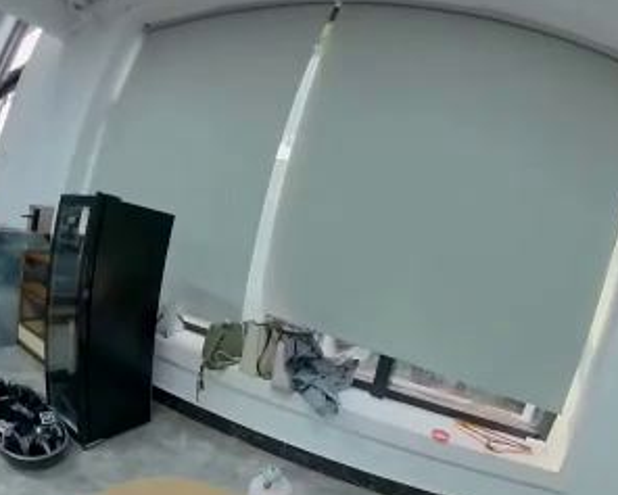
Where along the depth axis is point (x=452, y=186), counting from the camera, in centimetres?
About 144.1 centimetres

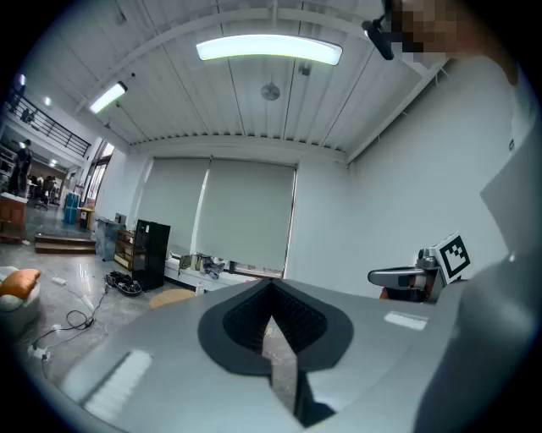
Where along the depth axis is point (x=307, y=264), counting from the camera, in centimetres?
About 193.9 centimetres

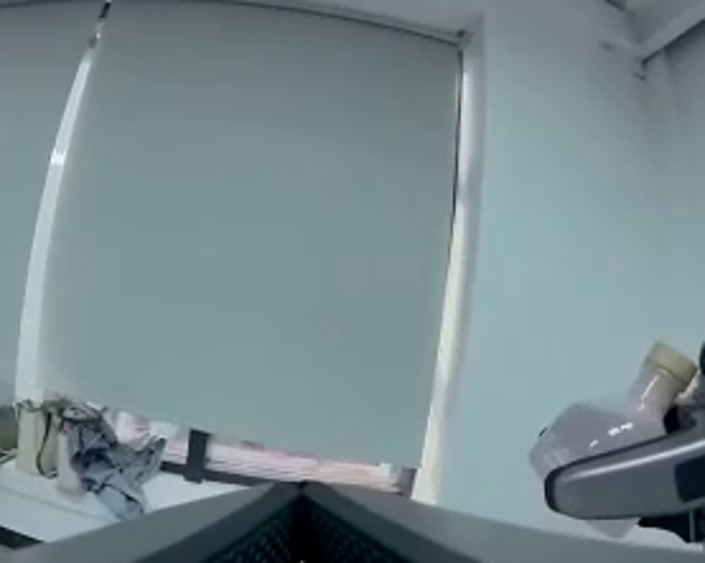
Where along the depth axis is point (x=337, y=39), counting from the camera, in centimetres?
About 162.7 centimetres

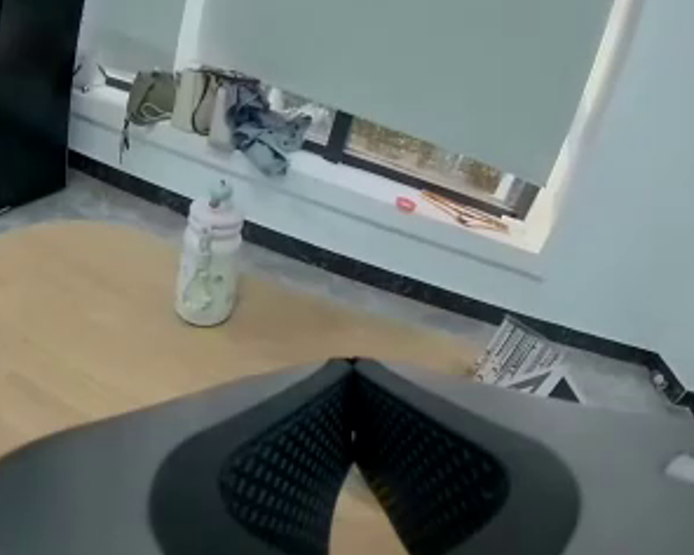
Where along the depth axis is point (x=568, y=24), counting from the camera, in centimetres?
About 100.9 centimetres

